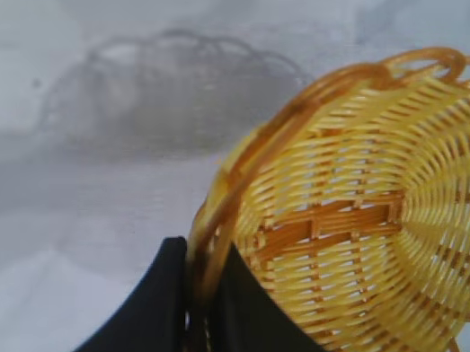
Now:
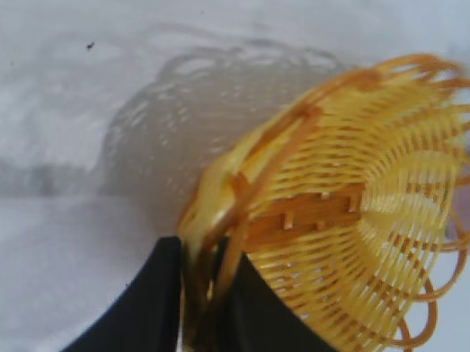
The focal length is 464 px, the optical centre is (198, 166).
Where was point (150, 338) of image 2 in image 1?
on the gripper
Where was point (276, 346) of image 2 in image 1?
on the gripper
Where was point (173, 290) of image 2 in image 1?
on the gripper
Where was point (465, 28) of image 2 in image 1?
out of view
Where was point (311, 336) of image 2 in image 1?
on the gripper
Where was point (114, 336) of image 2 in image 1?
on the gripper
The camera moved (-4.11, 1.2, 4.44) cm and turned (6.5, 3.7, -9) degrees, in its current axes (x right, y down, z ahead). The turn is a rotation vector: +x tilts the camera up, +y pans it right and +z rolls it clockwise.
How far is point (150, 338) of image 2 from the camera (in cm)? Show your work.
Same point in image 1: it moves with the camera, so can't triangulate
Depth by eye ≈ 7.5 cm
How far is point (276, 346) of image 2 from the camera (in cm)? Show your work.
Same point in image 1: it moves with the camera, so can't triangulate
Depth by eye ≈ 7.4 cm
